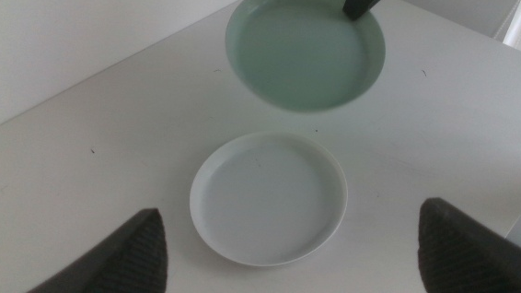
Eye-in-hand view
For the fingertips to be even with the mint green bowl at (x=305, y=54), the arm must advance 0.369 meters.
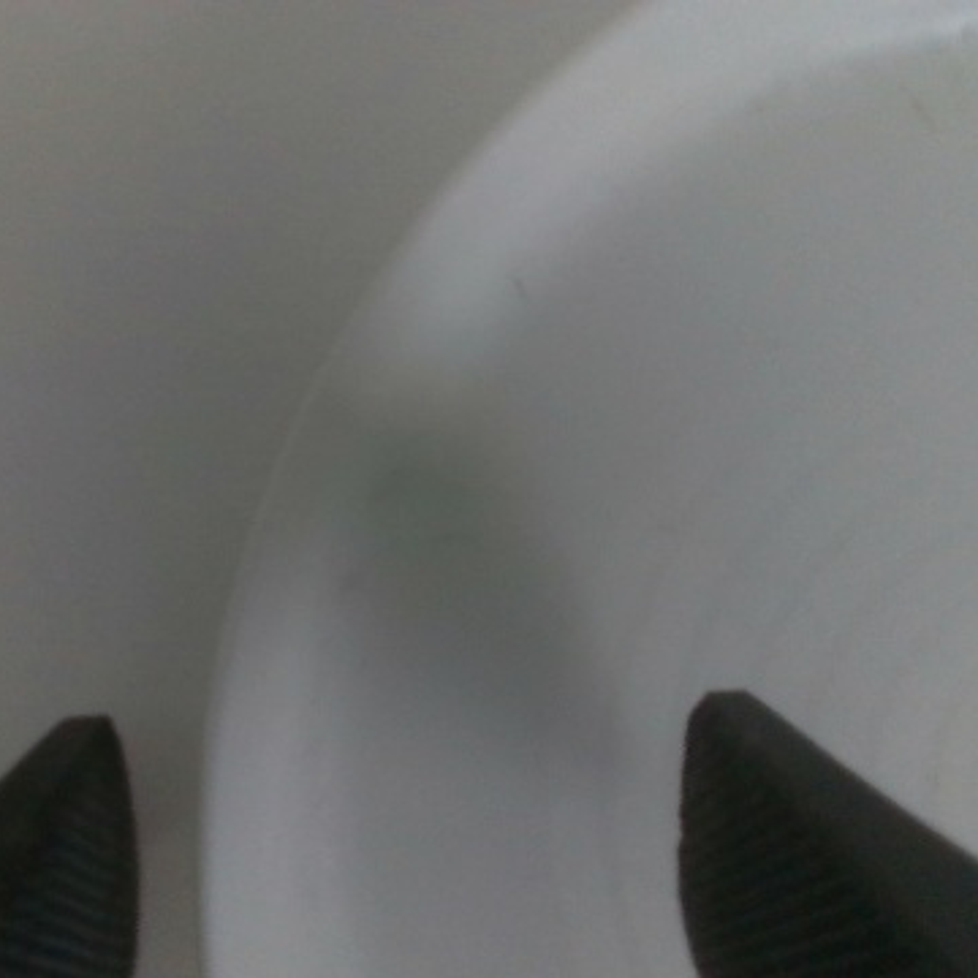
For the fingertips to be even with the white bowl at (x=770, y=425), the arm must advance 0.027 meters.
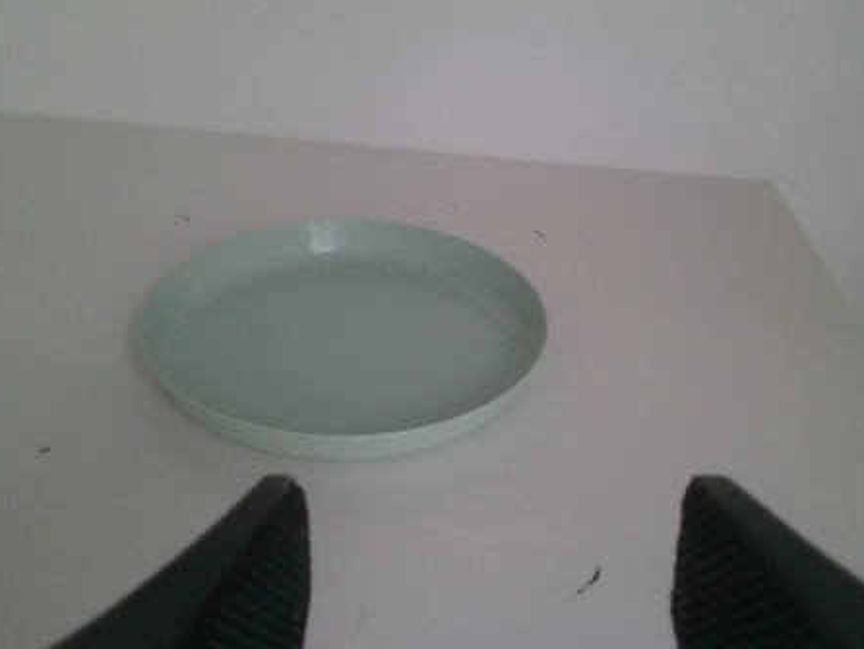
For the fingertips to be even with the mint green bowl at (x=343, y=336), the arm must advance 0.285 meters.
